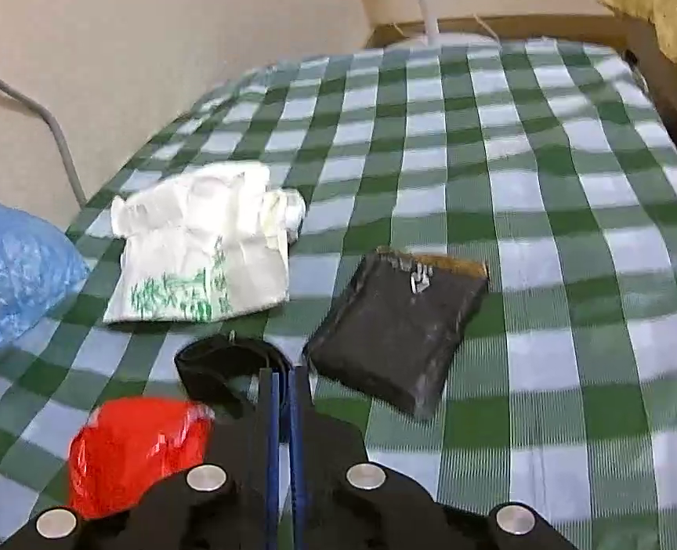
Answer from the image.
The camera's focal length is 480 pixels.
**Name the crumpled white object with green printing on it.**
A white bag

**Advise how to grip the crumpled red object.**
Pinch a raised fold gently

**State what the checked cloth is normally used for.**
Covering a surface

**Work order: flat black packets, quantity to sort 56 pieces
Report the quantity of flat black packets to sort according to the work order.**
The work order lists 56 pieces to sort.

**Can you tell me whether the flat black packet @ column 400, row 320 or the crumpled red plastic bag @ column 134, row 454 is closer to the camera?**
the crumpled red plastic bag

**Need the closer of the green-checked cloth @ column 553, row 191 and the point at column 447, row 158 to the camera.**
the green-checked cloth @ column 553, row 191

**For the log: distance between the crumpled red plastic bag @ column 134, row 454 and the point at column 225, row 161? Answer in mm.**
274mm

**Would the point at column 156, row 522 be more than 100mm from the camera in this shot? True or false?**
false

